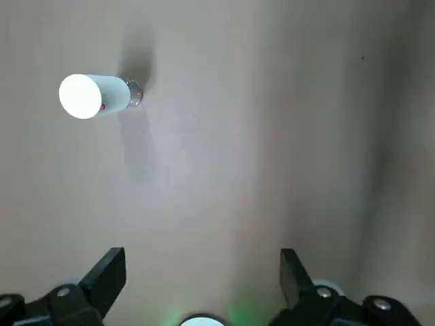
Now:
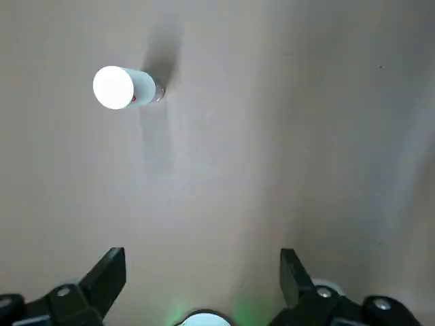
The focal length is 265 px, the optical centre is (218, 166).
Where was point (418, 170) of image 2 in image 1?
[409, 162]
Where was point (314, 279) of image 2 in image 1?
on the gripper
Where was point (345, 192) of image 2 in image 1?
[335, 188]
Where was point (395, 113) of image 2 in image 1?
[381, 104]
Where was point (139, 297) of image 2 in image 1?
[134, 305]
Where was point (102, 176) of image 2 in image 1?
[86, 185]
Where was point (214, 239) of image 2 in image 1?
[205, 242]
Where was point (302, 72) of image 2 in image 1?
[282, 67]
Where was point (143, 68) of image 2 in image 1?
[117, 73]
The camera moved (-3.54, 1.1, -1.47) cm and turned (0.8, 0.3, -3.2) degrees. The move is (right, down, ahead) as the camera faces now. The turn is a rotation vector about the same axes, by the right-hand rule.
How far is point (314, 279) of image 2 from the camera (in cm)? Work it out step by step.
In image 1: it moves with the camera, so can't triangulate
Estimated depth: about 65.3 cm
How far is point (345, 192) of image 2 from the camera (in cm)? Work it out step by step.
In image 1: (335, 188)
Lens distortion: small
Corrected for the turn = (335, 188) rotated by (-0.8, -0.3, 3.2) degrees = (332, 198)
Parallax in x = 332 - 345 = -13 px
Pixels from centre = 332 - 218 = 114 px
Depth = (focal length * move right - pixels from centre * move ahead) / parallax = (265 * (-3.54) - 114 * (-1.47)) / (-13) = (-938.1 - (-167.58)) / (-13) = -770.52 / (-13) = 59.3 cm
